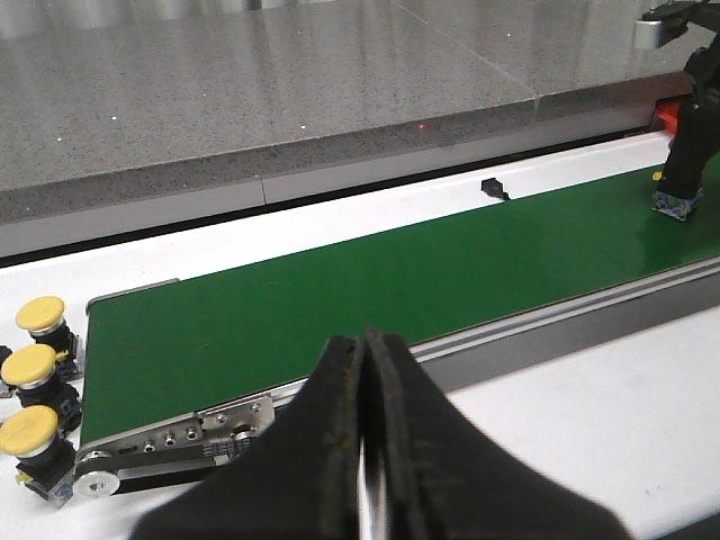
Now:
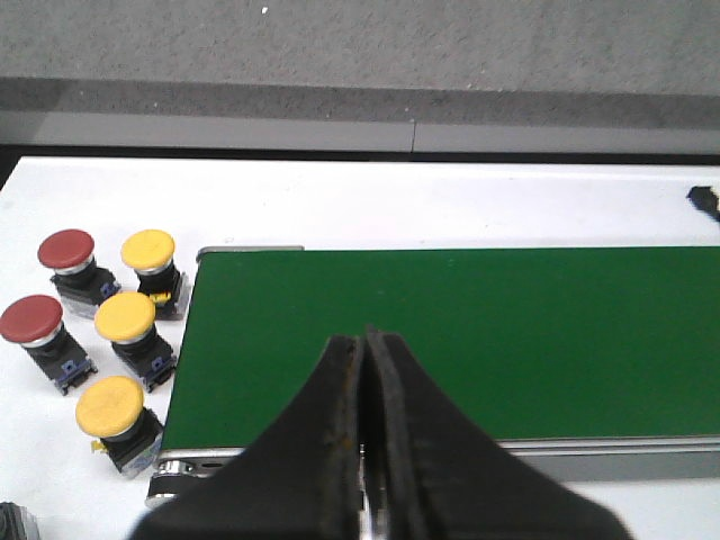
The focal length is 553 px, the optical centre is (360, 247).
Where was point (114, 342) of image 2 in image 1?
[20, 390]
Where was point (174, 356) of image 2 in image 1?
[80, 398]
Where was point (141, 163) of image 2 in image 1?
[22, 265]
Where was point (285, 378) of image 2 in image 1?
[178, 371]
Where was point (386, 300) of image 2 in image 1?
[254, 299]
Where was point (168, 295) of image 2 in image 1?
[66, 351]
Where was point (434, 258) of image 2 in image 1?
[288, 261]
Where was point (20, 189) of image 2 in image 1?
out of view
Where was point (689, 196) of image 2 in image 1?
[482, 189]
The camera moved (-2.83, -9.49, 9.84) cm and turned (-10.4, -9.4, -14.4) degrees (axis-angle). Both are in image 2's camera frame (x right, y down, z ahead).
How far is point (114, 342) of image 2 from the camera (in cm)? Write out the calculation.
Match in image 1: (20, 390)
Lens distortion: small
With the camera's turn undone = (20, 390) rotated by (10.4, 9.4, 14.4) degrees = (128, 211)
Shift in y = 211 - 342 = -131 px
Pixels from centre = 211 - 247 = -36 px
Depth = (focal length * move down - pixels from centre * move ahead) / shift = (553 * (-9.49) - (-36) * 9.84) / (-131) = (-5247.97 - (-354.24)) / (-131) = -4893.73 / (-131) = 37.4 cm
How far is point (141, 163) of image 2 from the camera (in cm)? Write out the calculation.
Match in image 1: (22, 265)
Lens distortion: small
With the camera's turn undone = (22, 265) rotated by (10.4, 9.4, 14.4) degrees = (147, 98)
Shift in y = 98 - 163 = -65 px
Pixels from centre = 98 - 247 = -149 px
Depth = (focal length * move down - pixels from centre * move ahead) / shift = (553 * (-9.49) - (-149) * 9.84) / (-65) = (-5247.97 - (-1466.16)) / (-65) = -3781.81 / (-65) = 58.2 cm
